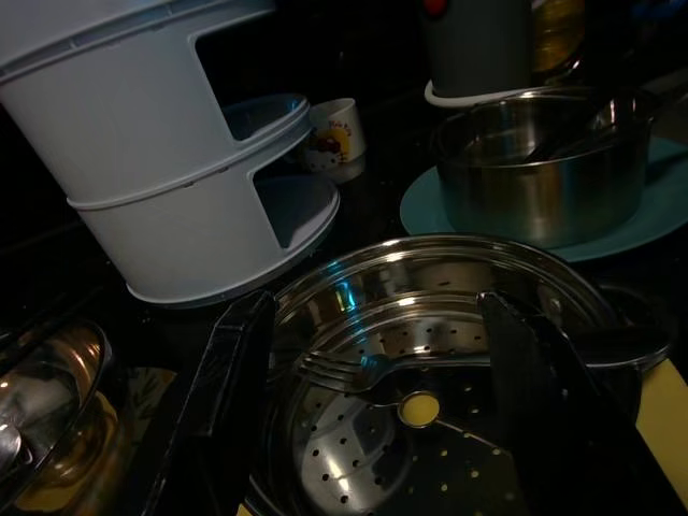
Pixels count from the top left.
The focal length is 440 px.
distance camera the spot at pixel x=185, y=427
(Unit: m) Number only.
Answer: 0.063
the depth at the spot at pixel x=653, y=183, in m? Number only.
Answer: 0.321
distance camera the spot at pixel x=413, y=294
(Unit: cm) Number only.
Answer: 26.9
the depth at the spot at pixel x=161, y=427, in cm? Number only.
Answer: 6.3
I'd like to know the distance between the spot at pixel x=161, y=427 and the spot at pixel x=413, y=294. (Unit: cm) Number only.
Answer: 21.6
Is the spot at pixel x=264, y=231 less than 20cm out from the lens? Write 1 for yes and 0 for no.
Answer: 0
